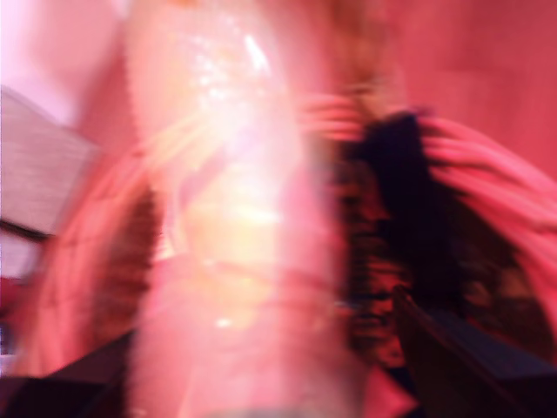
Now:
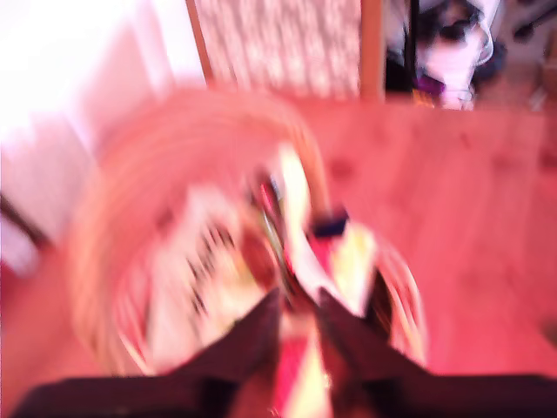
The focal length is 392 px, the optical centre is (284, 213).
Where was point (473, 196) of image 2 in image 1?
out of view
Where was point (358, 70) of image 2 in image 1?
out of view
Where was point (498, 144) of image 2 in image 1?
out of view
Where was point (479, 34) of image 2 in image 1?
out of view
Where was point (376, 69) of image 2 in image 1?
out of view
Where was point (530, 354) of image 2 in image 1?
out of view
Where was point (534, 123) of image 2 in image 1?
out of view
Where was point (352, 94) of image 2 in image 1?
out of view
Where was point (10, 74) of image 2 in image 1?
out of view
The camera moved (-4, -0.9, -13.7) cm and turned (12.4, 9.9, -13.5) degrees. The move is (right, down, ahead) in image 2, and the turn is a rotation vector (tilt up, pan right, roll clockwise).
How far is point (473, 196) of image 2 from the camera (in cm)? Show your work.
In image 1: out of view, so can't triangulate
Estimated depth ≈ 43.7 cm
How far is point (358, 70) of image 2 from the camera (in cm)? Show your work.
In image 1: out of view, so can't triangulate
Estimated depth ≈ 59.5 cm
